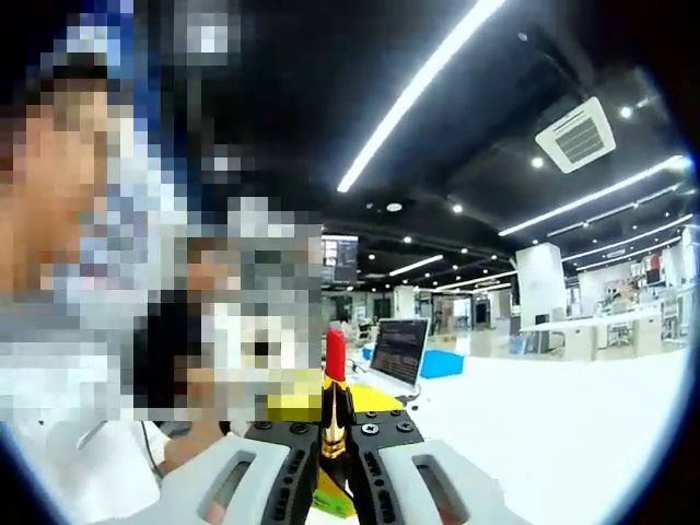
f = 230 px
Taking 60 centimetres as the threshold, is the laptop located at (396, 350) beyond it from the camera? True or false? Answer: true
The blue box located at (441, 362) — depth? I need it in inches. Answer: approximately 35.0 inches
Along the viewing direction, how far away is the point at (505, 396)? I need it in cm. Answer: approximately 49.8 centimetres
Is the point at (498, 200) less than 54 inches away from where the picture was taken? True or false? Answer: false
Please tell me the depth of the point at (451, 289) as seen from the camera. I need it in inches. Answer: approximately 204.8 inches
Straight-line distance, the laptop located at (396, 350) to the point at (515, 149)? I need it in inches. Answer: approximately 110.4 inches
